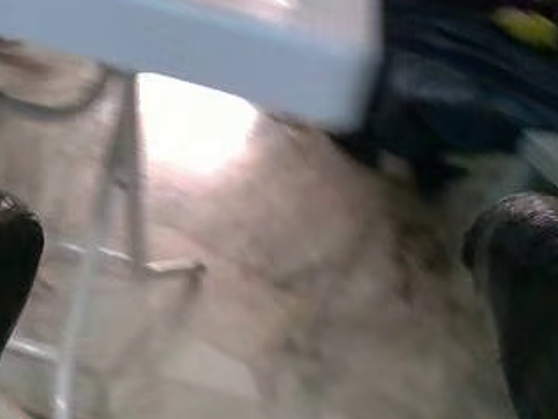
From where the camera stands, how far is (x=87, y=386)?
1.006 metres

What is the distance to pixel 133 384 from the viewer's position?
1.027m

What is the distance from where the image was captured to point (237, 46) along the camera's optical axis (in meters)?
0.353

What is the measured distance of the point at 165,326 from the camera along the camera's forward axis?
3.726 ft

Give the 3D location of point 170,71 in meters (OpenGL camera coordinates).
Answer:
(-0.056, 0.070, -0.360)

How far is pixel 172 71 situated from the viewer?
360 millimetres

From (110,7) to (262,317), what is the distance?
2.978 ft

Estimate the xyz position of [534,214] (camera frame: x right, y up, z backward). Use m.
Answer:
(0.034, -0.001, -0.103)

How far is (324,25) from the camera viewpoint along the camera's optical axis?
364 mm

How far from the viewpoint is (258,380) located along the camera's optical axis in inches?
43.04

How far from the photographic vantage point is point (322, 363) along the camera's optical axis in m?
1.158

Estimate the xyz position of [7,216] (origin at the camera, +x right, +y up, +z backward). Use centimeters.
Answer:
(-3.9, -0.1, -10.0)

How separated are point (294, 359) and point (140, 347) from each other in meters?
0.244

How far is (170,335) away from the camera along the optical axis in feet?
3.691
